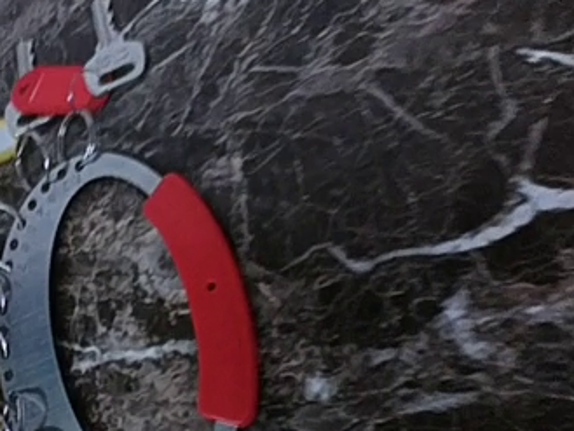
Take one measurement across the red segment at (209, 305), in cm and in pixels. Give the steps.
True size: about 8.1 cm
Edge pixels: (174, 174), (243, 427)
Size in pixels = sqrt((243 - 174)^2 + (427 - 174)^2) = 262 px
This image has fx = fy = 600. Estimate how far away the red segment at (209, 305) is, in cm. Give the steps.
Distance from the camera = focal length * true size / size in pixels = 600 * 8.1 / 262 = 18.5 cm
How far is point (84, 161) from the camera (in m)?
0.208
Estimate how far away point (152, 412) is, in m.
0.179
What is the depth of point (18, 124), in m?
0.225
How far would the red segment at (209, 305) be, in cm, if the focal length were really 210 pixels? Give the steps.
Distance from the camera = focal length * true size / size in pixels = 210 * 8.1 / 262 = 6.5 cm
